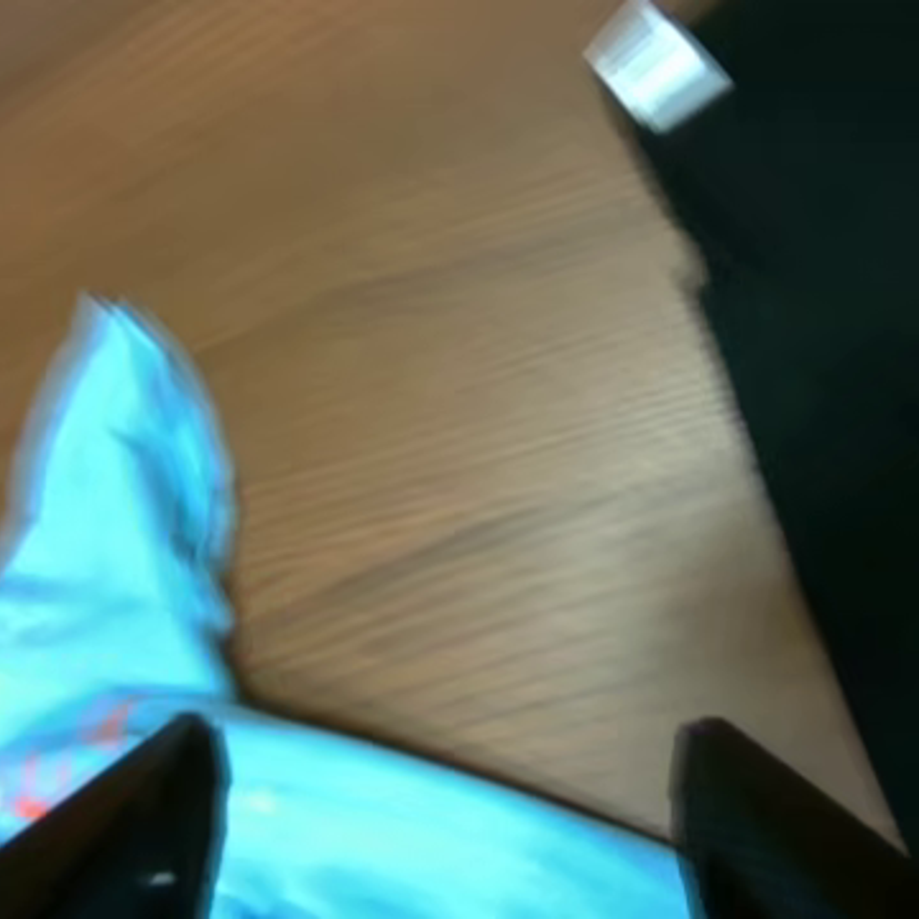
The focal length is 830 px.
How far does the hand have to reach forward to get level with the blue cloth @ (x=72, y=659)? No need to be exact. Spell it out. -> twenty centimetres
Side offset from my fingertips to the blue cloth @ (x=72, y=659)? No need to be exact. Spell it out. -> left: sixteen centimetres
